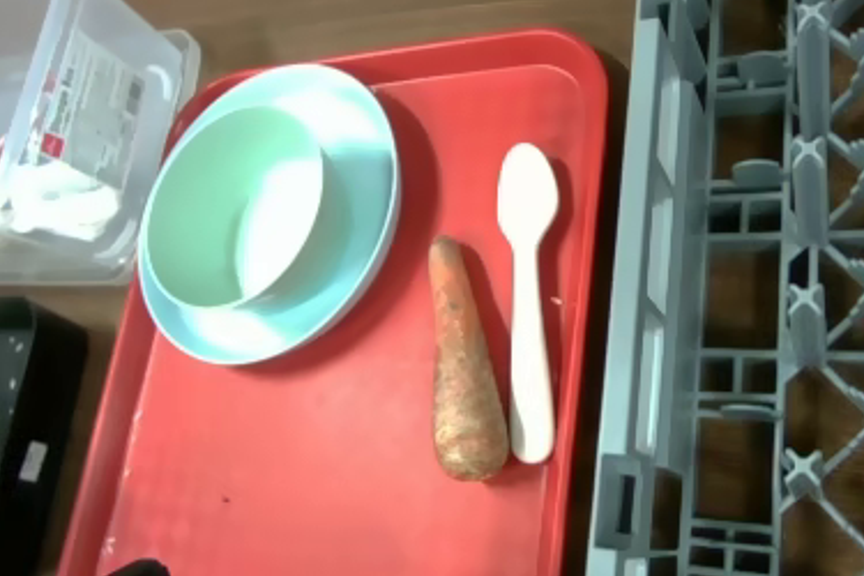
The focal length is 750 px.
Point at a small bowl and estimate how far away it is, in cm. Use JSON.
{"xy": [240, 187], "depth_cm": 44.7}
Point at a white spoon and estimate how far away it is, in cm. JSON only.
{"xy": [526, 178], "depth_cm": 38.2}
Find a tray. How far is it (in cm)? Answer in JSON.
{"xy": [266, 480], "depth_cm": 40.5}
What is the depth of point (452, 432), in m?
0.335
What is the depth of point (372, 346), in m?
0.402
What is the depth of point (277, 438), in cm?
41.0
